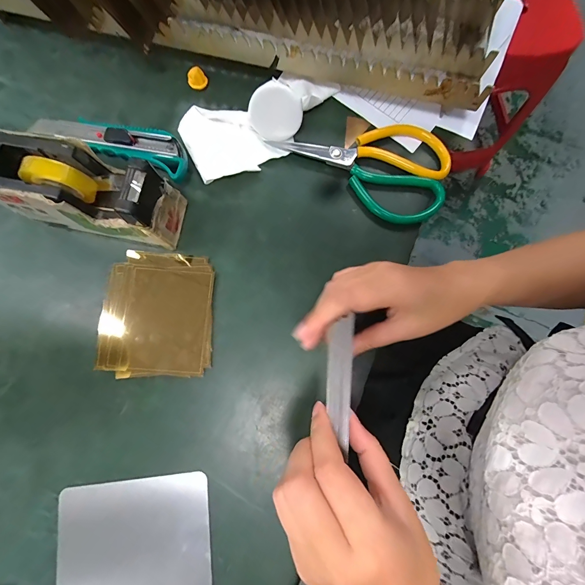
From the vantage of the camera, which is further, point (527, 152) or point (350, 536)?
point (527, 152)

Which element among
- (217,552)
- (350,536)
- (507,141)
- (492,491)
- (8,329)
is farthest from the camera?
(507,141)

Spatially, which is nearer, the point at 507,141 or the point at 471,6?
the point at 471,6

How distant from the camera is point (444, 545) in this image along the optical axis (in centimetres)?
31.6

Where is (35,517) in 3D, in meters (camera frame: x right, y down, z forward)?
(-0.216, 0.189, 0.255)

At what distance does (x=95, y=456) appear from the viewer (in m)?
0.267

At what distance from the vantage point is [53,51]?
1.126 feet

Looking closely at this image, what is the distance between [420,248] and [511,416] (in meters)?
0.848

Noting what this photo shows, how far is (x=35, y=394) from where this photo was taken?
27.7cm

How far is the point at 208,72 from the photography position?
1.143 feet

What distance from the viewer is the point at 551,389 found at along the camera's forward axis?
0.720 feet

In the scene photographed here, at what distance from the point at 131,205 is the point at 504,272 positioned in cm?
32.5

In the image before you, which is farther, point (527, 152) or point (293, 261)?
point (527, 152)

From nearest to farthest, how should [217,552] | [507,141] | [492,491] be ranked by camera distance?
[492,491]
[217,552]
[507,141]

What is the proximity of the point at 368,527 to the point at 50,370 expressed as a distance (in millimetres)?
295

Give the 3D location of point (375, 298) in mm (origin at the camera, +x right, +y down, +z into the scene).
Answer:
(62, 5, 226)

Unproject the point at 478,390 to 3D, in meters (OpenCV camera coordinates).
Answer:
(0.216, 0.114, 0.353)

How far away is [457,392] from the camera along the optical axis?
1.184 feet

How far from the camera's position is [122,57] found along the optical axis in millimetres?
347

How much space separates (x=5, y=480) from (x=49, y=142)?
0.284 meters

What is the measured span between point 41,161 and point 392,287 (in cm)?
28.0

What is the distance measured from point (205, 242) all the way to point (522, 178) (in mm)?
1218

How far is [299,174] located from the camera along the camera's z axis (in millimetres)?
322
